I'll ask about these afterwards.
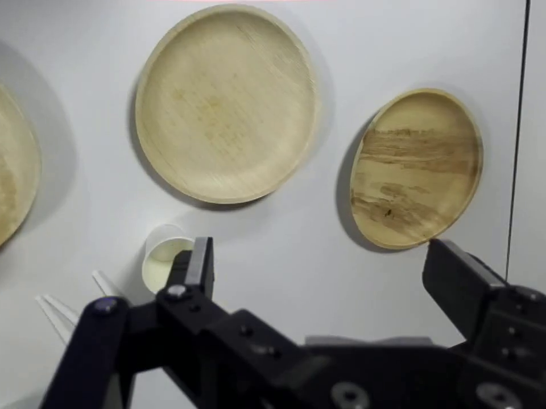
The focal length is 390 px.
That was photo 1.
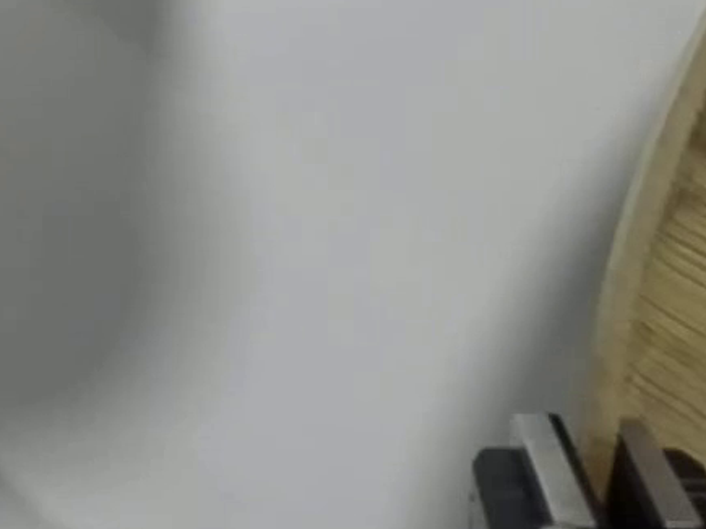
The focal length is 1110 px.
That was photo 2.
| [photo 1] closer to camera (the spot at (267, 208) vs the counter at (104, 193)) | counter at (104, 193) |
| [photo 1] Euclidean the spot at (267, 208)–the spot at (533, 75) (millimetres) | 524 |
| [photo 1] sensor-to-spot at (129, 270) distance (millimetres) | 519 |
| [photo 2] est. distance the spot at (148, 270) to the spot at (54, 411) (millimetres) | 31 |
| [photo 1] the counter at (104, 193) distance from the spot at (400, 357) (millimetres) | 463 |
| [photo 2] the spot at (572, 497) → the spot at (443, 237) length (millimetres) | 85 |
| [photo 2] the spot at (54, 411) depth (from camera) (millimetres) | 200 |
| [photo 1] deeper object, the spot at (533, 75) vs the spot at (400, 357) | spot at (533, 75) |
